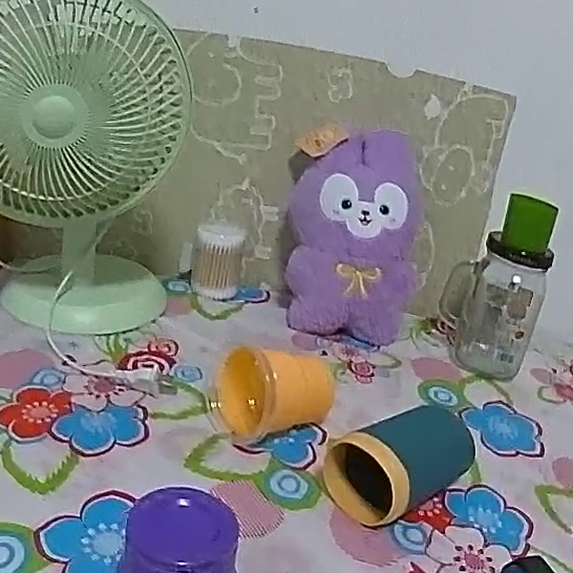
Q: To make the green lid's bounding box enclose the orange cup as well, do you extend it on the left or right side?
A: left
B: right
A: A
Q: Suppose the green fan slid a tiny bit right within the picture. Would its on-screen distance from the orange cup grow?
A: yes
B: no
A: B
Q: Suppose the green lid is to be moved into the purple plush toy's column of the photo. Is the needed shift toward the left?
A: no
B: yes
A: B
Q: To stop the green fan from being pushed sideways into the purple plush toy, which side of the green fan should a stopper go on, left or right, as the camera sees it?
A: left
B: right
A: B
